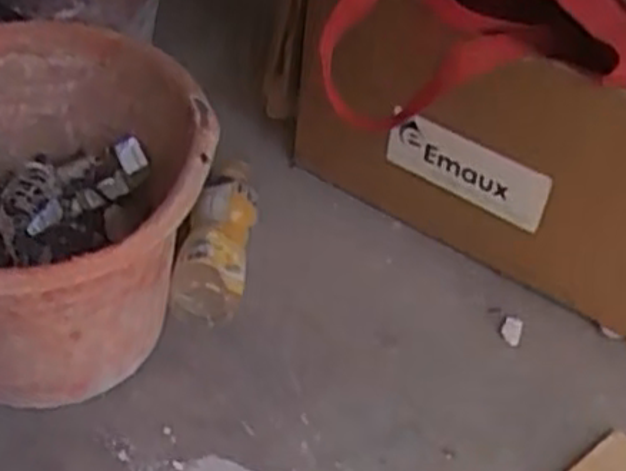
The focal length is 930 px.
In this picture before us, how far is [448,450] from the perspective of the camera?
0.703m

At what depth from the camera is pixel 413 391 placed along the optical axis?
740 mm

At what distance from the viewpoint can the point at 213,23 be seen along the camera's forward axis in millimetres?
948

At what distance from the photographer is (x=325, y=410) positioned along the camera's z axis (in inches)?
28.33

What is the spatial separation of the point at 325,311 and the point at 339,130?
0.521 feet

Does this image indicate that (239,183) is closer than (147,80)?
No

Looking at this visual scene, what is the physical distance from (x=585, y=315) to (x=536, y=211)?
10.4cm

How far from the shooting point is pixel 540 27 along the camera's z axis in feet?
2.256

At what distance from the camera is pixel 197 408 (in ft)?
2.308

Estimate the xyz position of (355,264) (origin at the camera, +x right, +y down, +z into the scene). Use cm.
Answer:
(3.8, 2.6, 83.8)

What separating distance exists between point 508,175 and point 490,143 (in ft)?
0.102

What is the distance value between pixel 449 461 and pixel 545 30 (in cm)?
32.3

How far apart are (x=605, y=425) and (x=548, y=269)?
0.142m

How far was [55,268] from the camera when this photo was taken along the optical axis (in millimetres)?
528

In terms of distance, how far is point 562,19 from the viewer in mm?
662

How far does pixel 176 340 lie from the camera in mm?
743

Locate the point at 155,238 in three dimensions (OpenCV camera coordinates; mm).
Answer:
(-100, 2, 584)

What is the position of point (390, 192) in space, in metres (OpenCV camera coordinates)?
(0.071, -0.039, 0.861)

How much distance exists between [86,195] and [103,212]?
2.1 cm

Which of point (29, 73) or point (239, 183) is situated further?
point (239, 183)
